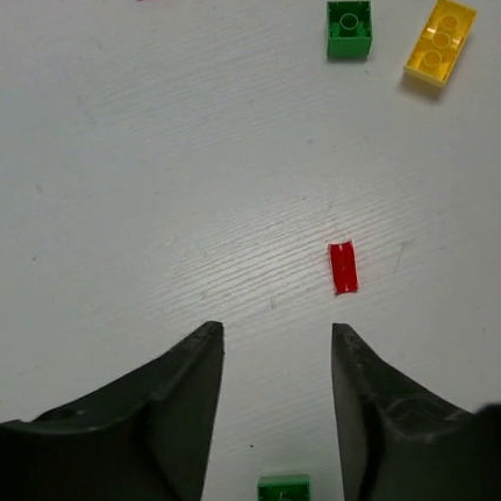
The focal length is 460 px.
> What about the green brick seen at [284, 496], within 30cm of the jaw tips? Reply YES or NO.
YES.
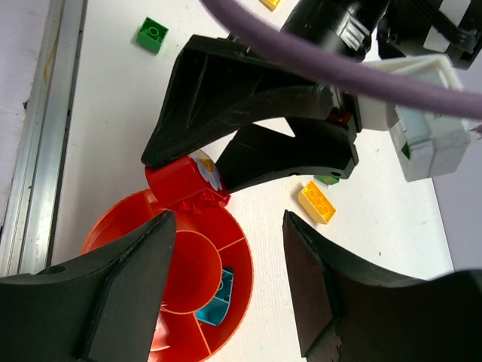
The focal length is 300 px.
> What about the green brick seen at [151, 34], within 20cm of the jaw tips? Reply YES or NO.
NO.
